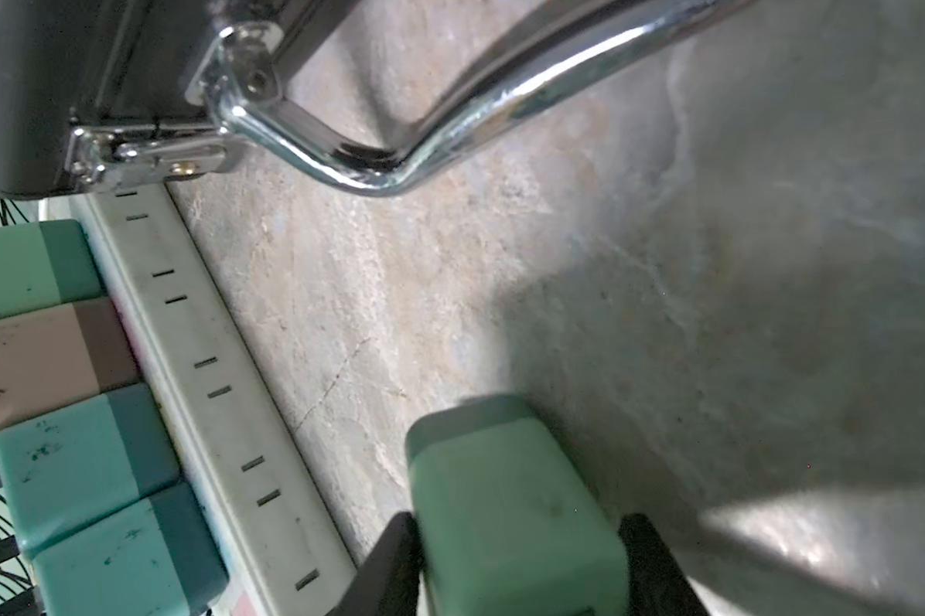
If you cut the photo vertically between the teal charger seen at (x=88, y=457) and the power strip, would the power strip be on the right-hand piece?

yes

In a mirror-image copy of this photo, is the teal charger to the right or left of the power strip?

right

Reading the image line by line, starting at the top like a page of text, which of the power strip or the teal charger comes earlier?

the teal charger

